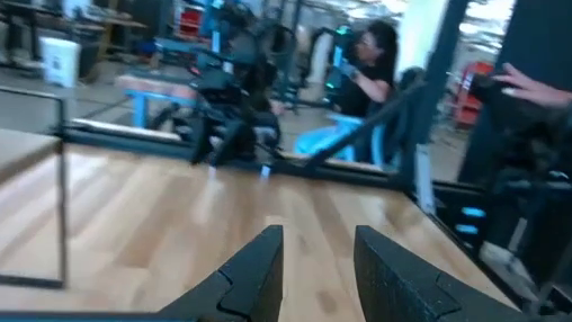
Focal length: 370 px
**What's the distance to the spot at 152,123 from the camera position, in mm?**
1873

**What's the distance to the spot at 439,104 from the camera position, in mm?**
735

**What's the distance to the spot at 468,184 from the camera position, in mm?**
852

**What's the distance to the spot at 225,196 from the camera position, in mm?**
614

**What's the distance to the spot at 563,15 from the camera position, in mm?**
1858

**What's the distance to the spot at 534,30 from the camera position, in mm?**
1997

